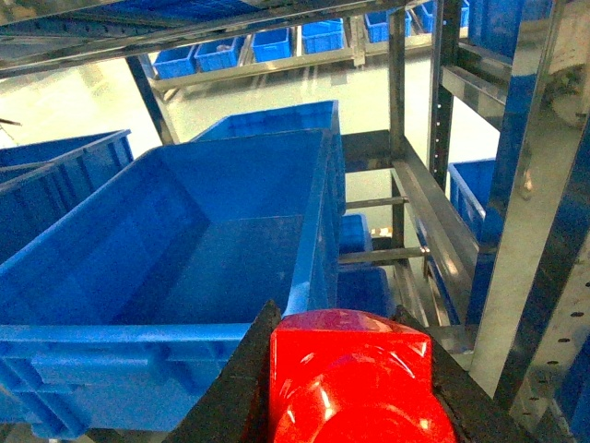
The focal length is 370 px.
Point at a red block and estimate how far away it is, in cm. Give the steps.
Position in the image: (356, 377)
Opposite edges: (269, 376), (431, 376)
Size in the image = 431 - 269 = 162 px
Real size: about 3.0 cm
Distance from the camera = focal length * real size / size in the image = 370 * 3.0 / 162 = 6.9 cm
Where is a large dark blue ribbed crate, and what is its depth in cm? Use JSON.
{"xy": [175, 278], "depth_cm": 59.6}
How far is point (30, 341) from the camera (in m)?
0.277
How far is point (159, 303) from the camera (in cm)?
55.1
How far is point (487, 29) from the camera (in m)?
0.852
